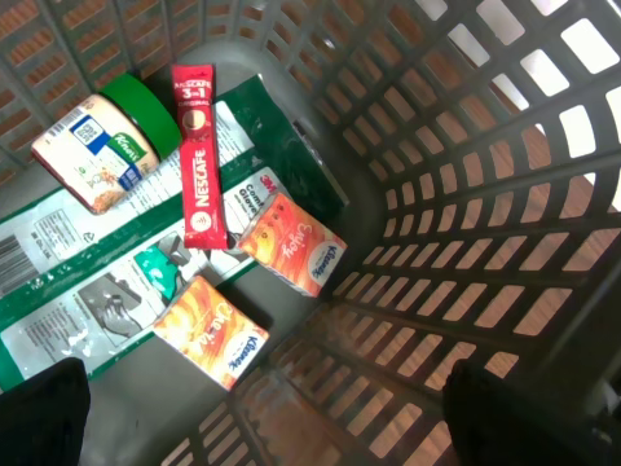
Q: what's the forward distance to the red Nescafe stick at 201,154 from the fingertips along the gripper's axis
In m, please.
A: Around 0.26 meters to go.
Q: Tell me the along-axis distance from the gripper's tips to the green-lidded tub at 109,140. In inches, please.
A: 8 inches in the pointing direction.
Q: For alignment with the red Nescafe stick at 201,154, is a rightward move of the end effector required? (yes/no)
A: No
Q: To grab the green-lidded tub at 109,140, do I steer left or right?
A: Looks like left.
